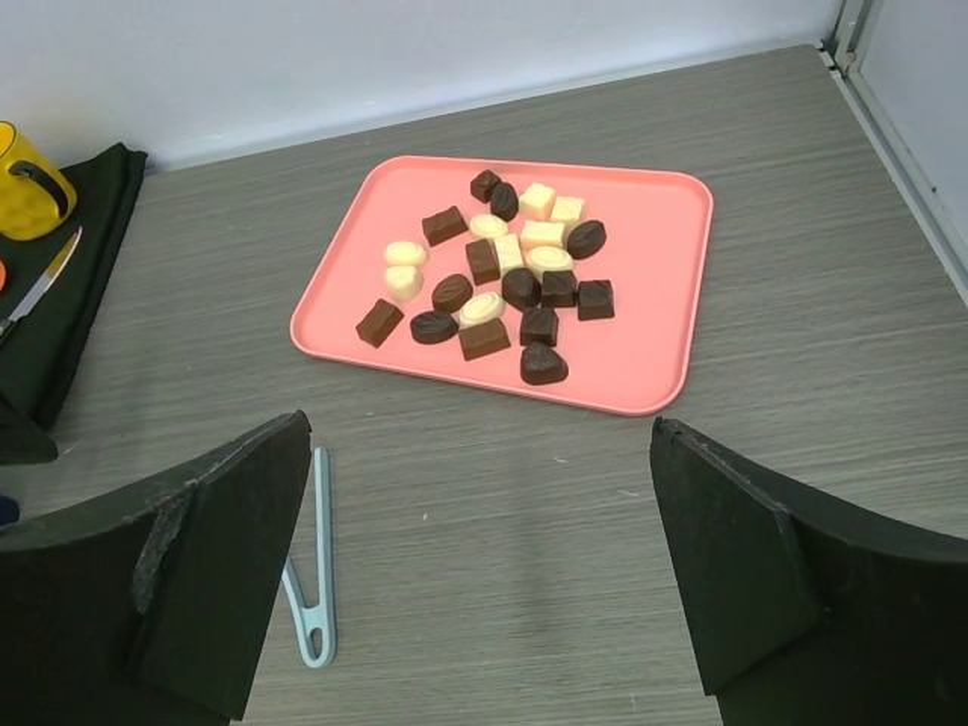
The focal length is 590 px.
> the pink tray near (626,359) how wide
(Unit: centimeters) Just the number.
30.5
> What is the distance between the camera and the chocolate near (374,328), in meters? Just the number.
0.450
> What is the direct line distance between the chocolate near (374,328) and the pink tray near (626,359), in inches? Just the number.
7.4
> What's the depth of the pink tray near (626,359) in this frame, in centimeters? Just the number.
41.2
